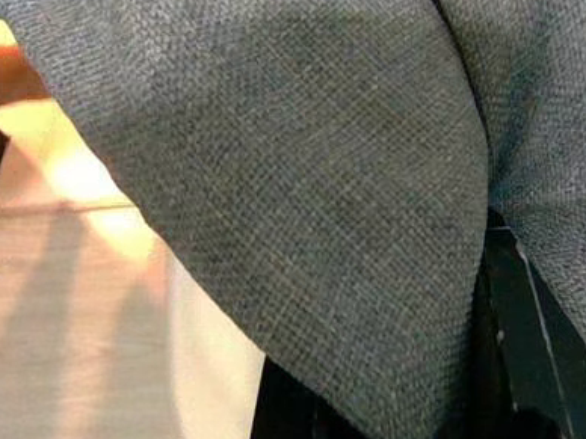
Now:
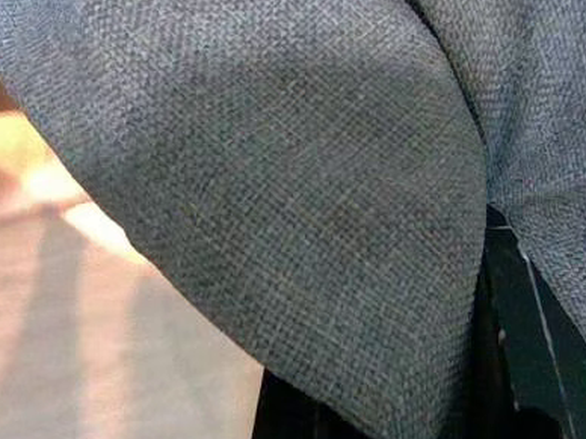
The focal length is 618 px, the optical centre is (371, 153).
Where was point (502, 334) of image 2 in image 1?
on the gripper
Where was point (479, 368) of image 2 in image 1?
on the gripper
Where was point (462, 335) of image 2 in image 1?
on the gripper
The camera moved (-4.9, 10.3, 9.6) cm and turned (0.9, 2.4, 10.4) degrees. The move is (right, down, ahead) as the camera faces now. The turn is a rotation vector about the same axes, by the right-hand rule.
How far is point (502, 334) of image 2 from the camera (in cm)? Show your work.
Match in image 1: it moves with the camera, so can't triangulate
Depth by eye ≈ 6.8 cm
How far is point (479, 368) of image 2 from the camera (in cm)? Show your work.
Match in image 1: it moves with the camera, so can't triangulate
Depth by eye ≈ 7.2 cm
